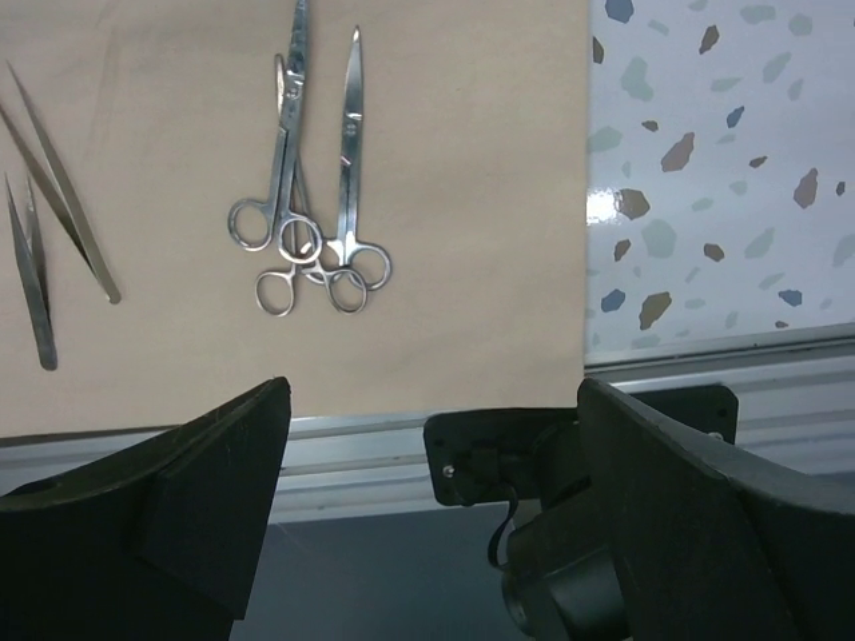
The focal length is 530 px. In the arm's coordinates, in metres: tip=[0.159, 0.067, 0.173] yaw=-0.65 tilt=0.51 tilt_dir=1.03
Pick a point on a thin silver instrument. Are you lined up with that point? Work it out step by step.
Thin silver instrument: at (60, 196)
Going straight down, the gripper lands at: (453, 256)
Error right in the image: about -0.222 m
Error up in the image: about 0.033 m
Image right, in the arm's axes = (cos(yaw), sin(yaw)) = (cos(-0.65), sin(-0.65)) = (0.796, -0.605)
Image up, in the arm's axes = (-sin(yaw), cos(yaw)) = (0.605, 0.796)
Move = error right * image right + error up * image up = -0.222 * (0.796, -0.605) + 0.033 * (0.605, 0.796) = (-0.157, 0.161) m
Target = tip + move = (0.159, 0.067) + (-0.157, 0.161) = (0.002, 0.228) m
Distance to move = sqrt((-0.157)^2 + 0.161^2) = 0.225 m
Lined up (within 0.02 m)? 0.225 >= 0.02, so no
